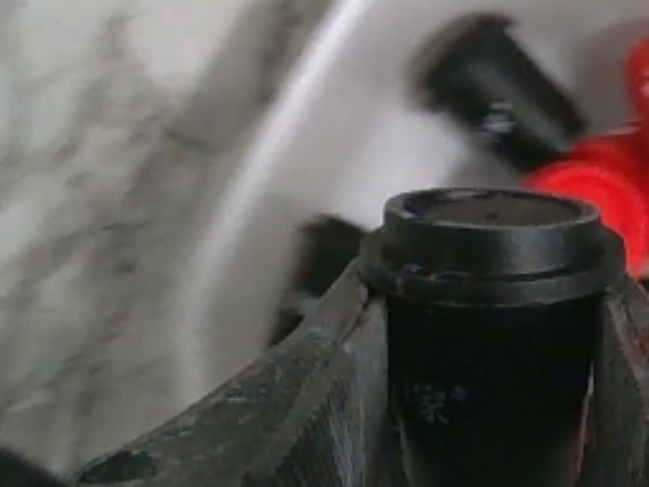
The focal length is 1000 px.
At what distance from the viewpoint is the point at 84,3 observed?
0.319 meters

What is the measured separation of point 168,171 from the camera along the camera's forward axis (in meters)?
0.303

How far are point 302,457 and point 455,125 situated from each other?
22.2 cm

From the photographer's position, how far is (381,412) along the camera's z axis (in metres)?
0.131

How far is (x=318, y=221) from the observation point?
0.882ft

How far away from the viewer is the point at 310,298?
0.259 meters

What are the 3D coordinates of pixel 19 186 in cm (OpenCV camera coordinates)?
(-8.6, -1.7, 30.5)

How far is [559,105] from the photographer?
0.891 feet

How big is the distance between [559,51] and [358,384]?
0.206m

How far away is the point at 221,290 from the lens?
0.756 feet

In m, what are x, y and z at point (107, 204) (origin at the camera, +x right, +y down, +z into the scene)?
(-0.061, -0.012, 0.302)

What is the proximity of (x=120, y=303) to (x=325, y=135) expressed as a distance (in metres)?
0.080

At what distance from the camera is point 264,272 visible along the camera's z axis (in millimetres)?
252

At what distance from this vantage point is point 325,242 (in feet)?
0.857

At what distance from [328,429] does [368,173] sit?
19.6 cm

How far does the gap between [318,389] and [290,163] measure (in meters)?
0.148

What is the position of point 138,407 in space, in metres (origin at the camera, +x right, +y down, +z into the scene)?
(-0.049, 0.044, 0.286)

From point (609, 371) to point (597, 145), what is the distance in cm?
15.2
